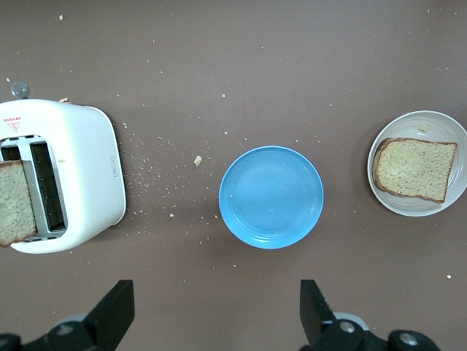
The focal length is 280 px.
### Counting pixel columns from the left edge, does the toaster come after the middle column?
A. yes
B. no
B

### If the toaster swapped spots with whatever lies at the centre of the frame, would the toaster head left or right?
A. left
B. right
B

